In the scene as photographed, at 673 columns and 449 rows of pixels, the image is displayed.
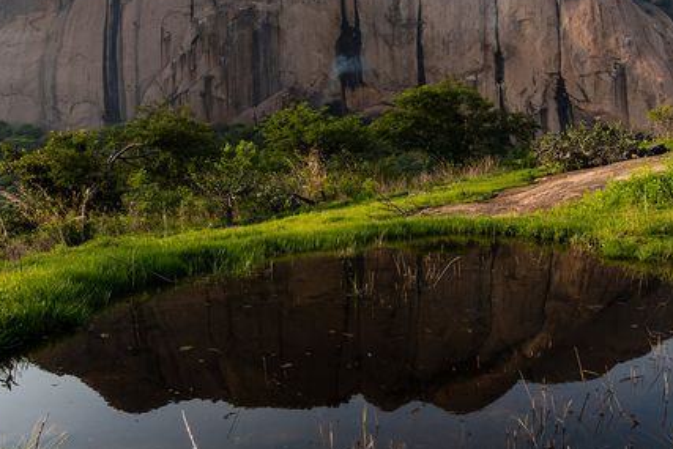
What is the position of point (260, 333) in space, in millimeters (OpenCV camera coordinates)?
(-873, 1283, 6908)

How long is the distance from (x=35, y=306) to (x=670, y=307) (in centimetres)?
791

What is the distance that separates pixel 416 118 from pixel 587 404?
27.8 meters

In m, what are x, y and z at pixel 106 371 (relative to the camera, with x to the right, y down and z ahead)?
(-2.32, 1.50, 6.02)

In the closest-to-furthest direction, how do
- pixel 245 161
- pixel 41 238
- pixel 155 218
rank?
1. pixel 41 238
2. pixel 155 218
3. pixel 245 161

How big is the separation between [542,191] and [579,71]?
46.7 meters

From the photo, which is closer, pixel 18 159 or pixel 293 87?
pixel 18 159

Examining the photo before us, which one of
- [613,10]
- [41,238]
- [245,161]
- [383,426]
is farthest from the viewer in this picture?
[613,10]

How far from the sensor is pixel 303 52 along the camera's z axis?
64106 millimetres

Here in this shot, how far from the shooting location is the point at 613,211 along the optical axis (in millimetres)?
13011

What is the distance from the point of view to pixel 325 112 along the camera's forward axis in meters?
34.4

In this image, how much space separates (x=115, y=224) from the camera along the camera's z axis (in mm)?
16557

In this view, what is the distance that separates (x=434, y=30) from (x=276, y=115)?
36.8 m

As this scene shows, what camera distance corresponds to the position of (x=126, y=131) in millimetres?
26790

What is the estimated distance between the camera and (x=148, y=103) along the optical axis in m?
62.8

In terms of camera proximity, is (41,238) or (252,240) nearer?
(252,240)

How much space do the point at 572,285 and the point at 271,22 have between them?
60990mm

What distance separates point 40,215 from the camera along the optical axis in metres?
16.5

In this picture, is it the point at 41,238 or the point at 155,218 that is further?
the point at 155,218

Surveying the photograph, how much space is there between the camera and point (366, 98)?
208ft

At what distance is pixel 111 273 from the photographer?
9332mm

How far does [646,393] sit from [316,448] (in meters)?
2.77

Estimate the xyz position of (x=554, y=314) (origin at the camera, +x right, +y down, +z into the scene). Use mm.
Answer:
(2679, 1111, 7132)
